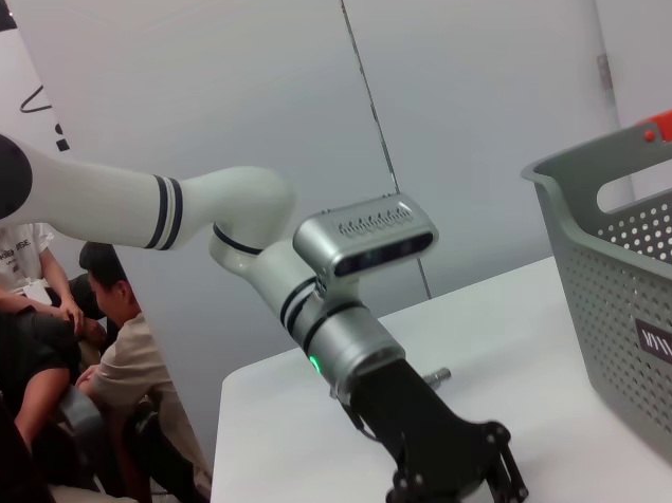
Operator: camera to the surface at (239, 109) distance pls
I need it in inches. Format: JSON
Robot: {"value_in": 33.0}
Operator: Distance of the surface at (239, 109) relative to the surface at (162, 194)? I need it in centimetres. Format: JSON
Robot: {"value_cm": 33.2}
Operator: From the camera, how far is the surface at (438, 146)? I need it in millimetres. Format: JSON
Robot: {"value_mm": 860}
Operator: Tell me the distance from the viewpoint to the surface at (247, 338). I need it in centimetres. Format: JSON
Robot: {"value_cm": 91.7}
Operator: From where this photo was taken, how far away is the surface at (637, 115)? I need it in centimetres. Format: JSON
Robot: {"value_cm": 79.5}
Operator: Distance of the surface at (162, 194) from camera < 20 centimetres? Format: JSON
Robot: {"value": false}
